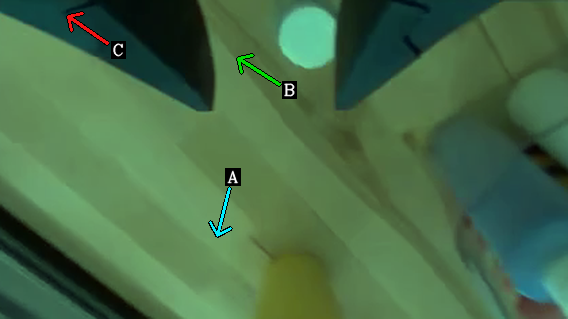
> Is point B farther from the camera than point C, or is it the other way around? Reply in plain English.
Point B is farther.
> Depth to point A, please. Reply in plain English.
Point A sits about 359 millimeters away.
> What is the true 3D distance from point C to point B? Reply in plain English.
That's roughly 235 millimeters.
